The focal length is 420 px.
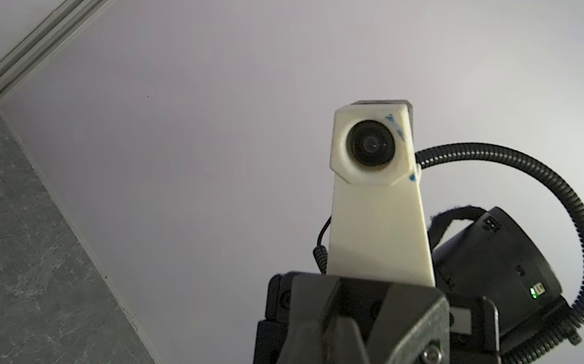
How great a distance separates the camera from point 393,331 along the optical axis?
0.14 metres

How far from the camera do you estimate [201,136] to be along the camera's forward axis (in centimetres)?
70.1

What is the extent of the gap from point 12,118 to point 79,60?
0.450 ft

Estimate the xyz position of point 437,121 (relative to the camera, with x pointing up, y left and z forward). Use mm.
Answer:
(92, -232, 640)

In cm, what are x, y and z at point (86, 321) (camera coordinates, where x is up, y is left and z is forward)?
(-17.0, 27.5, 61.8)

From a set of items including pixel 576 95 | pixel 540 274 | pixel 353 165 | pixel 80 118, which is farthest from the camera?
pixel 80 118

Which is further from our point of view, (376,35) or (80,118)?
(80,118)

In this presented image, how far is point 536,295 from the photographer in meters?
0.23

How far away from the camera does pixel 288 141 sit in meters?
0.68

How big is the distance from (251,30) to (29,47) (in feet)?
1.26

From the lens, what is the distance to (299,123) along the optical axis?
2.214ft

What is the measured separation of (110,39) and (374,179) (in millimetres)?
674

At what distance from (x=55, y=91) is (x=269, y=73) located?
1.234ft

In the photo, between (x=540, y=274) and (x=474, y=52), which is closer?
(x=540, y=274)

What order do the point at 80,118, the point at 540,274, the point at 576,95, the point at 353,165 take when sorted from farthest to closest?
1. the point at 80,118
2. the point at 576,95
3. the point at 540,274
4. the point at 353,165

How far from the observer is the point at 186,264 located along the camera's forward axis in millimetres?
725

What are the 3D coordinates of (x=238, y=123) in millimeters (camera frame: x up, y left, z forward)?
(94, 86, 690)

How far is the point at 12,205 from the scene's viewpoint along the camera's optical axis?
0.62 meters

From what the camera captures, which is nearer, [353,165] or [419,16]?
[353,165]

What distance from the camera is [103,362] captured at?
1.993 ft

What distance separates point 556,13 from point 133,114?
0.70 meters

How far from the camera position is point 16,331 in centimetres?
53.0

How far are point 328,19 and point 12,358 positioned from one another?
0.57 m
